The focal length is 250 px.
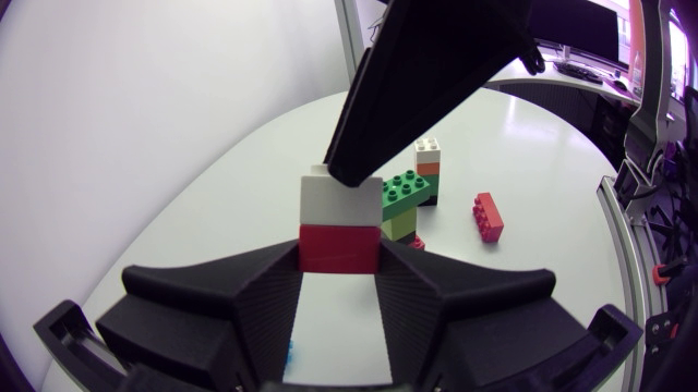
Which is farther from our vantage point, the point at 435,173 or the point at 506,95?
the point at 506,95

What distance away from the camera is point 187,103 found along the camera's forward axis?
0.524m

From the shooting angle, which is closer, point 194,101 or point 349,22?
point 194,101

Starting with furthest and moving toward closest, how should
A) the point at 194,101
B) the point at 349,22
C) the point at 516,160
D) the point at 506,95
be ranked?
the point at 349,22, the point at 506,95, the point at 194,101, the point at 516,160

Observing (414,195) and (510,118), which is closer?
(414,195)

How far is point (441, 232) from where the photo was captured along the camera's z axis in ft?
0.991

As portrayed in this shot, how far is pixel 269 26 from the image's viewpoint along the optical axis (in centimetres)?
71.1

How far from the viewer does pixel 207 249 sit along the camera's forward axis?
1.154 ft

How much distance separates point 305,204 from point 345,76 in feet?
3.933

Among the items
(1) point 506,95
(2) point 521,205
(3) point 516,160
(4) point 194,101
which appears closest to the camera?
(2) point 521,205

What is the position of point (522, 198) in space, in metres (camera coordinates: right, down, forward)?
(0.289, 0.034, 0.306)

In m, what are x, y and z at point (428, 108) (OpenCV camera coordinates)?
(0.030, -0.023, 0.076)

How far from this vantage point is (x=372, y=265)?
9.5 cm

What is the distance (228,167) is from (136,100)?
0.934 feet

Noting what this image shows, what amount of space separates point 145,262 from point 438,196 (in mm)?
532

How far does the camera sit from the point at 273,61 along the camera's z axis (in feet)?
2.507

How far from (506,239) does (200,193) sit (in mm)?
578

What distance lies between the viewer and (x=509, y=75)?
776mm

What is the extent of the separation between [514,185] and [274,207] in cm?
40.7

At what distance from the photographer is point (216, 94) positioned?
1.970ft

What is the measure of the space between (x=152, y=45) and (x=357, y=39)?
64.3 centimetres

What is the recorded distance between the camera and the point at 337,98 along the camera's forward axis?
0.795 metres

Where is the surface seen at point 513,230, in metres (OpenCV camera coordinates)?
(0.239, 0.072, 0.270)
